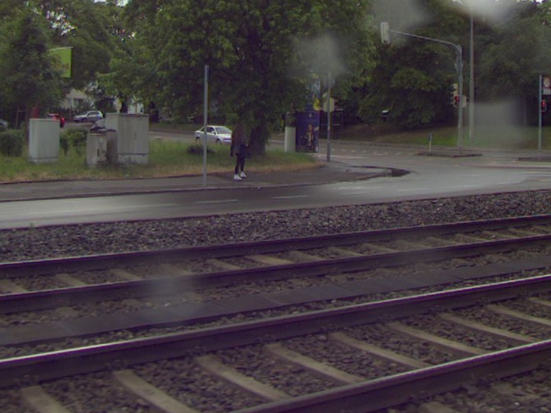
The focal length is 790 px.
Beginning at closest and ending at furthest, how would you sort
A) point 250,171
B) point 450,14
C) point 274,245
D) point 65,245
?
point 65,245
point 274,245
point 250,171
point 450,14

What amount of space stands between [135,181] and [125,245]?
33.6ft

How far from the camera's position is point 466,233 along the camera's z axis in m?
12.3

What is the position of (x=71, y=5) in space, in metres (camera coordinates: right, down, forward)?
(-16.88, -15.83, 62.30)

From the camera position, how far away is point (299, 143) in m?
32.2

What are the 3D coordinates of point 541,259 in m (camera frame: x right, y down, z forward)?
(3.06, 0.56, 9.76)

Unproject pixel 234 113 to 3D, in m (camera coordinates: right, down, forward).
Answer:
(-1.37, -2.88, 25.16)

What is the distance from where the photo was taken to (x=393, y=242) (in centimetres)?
1121

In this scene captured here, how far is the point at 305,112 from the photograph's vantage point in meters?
32.2

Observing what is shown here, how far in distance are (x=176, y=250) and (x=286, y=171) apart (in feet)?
46.8

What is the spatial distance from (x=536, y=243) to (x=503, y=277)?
9.69 ft

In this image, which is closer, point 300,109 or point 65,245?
point 65,245

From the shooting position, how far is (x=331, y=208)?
1259cm

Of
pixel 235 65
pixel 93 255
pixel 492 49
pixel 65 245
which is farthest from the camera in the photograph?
pixel 492 49

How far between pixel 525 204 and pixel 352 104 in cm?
4926

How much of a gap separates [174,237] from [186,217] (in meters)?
0.69

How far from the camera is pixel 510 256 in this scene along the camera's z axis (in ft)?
32.0

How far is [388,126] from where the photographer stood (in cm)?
6396

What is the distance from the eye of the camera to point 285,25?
2315cm

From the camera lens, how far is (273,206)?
1242 centimetres

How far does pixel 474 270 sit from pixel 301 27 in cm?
1467

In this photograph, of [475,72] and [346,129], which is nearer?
[475,72]

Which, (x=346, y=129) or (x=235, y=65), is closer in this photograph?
(x=235, y=65)
